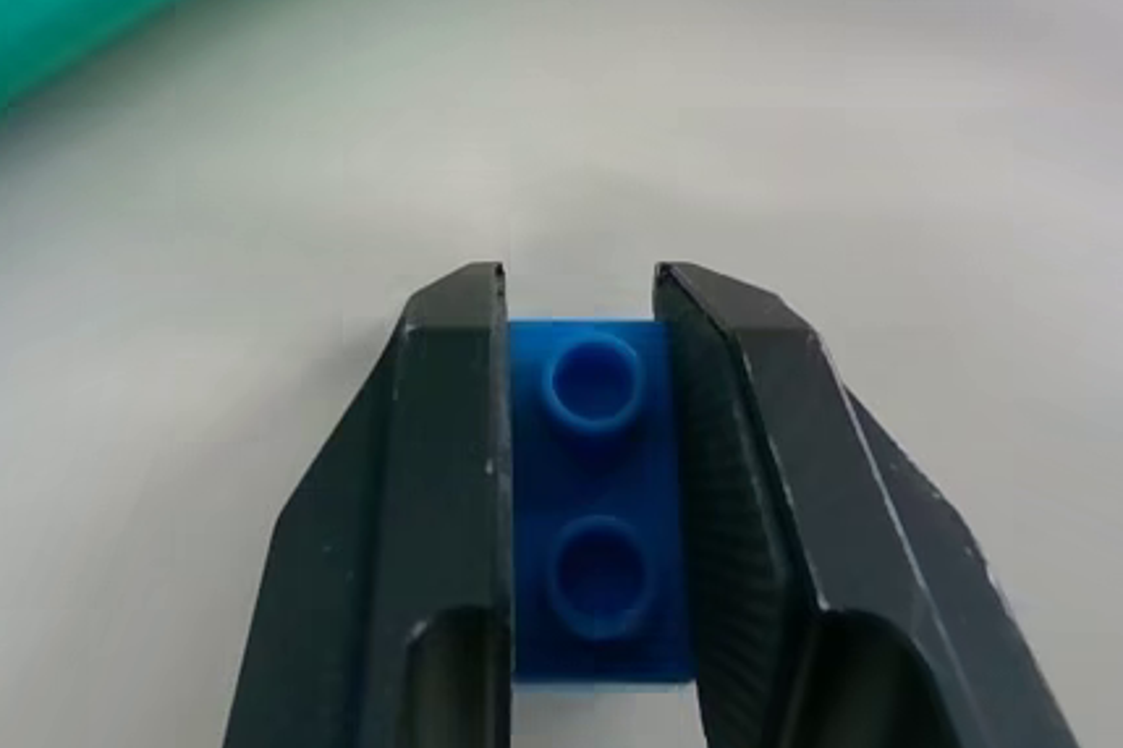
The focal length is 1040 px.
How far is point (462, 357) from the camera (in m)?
0.08
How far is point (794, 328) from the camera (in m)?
0.08
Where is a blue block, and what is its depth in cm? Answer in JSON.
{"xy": [595, 493], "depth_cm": 8.2}
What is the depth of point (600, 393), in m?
0.09
